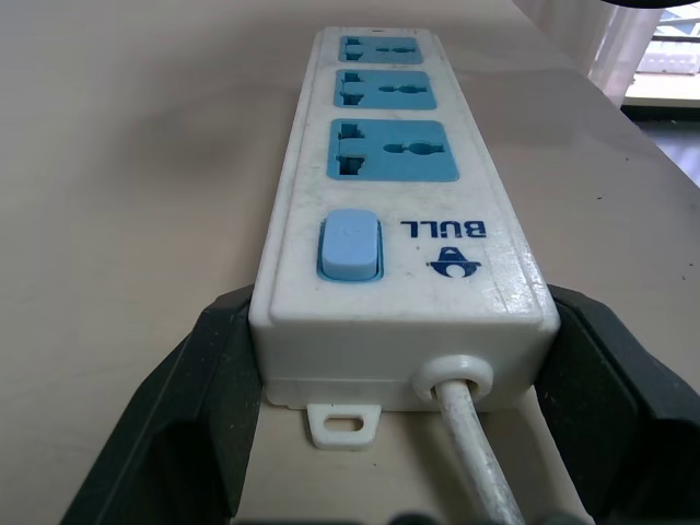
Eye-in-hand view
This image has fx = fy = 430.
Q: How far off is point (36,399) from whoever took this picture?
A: approximately 9.7 centimeters
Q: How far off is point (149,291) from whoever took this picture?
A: approximately 12.1 centimeters
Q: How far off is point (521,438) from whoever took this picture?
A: approximately 9.4 centimeters
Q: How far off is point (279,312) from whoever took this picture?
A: approximately 7.6 centimeters
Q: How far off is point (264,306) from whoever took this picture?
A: approximately 7.9 centimeters
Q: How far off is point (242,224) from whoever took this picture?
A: approximately 14.3 centimeters
